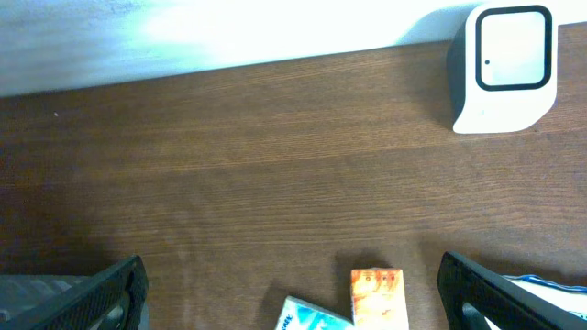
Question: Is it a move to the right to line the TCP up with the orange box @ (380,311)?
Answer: Yes.

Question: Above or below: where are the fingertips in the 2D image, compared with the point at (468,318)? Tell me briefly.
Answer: The fingertips appear above the point at (468,318) in the 2D image.

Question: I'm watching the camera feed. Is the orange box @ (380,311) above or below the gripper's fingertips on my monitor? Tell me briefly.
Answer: The orange box @ (380,311) appears below the gripper's fingertips in the 2D image.

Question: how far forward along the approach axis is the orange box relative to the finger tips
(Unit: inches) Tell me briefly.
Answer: 5.2 inches.

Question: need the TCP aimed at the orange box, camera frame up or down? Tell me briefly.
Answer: Down in the wrist-cam view.

